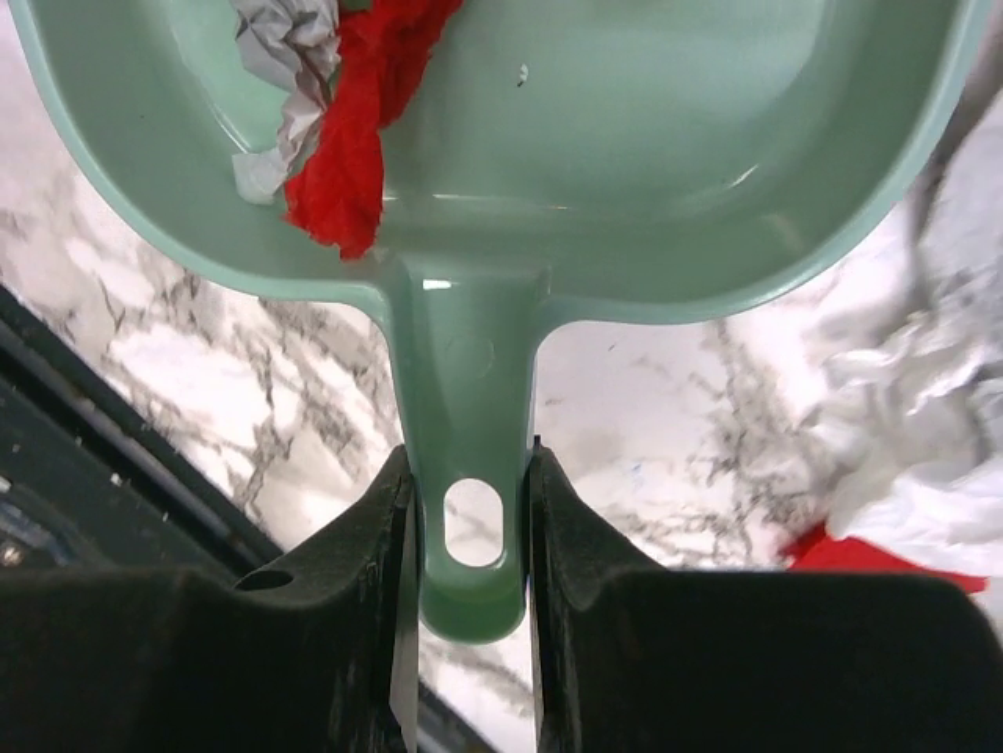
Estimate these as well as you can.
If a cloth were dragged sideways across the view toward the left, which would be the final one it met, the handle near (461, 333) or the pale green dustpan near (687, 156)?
the handle
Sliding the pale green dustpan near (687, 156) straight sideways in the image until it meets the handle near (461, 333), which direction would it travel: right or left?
left
